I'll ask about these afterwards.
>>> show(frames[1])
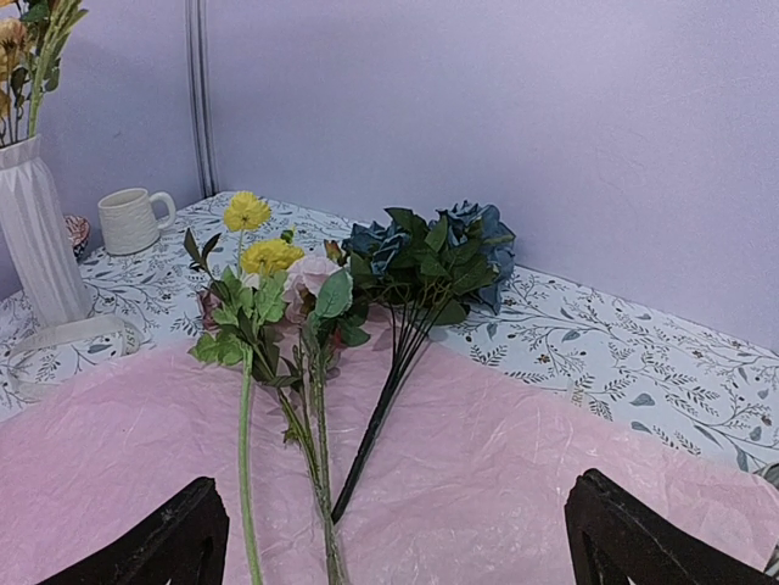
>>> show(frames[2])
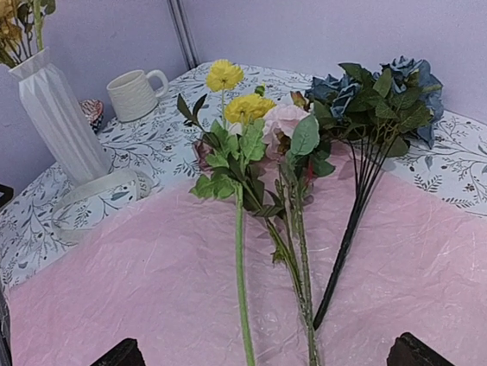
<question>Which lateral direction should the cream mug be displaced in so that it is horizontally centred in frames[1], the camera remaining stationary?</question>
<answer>right</answer>
